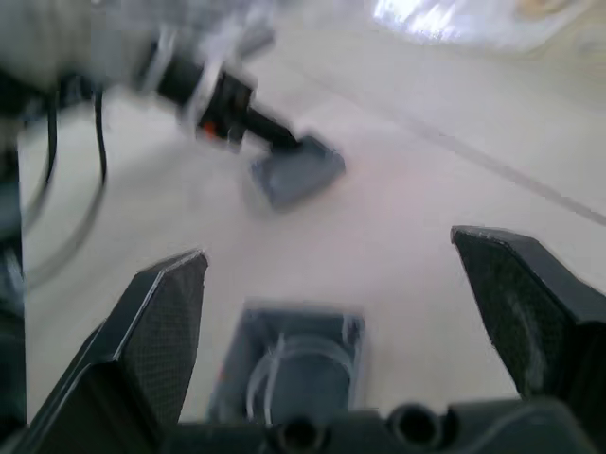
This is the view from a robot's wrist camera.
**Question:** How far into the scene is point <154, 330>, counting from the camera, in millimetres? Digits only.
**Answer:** 72

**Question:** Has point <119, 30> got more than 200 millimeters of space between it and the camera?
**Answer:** yes

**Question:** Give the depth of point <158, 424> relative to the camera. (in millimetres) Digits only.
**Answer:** 68

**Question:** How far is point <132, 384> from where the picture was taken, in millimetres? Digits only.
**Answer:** 63

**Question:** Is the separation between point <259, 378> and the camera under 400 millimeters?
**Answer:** yes

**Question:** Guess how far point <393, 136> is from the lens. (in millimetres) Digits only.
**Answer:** 372

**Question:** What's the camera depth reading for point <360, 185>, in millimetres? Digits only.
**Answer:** 338

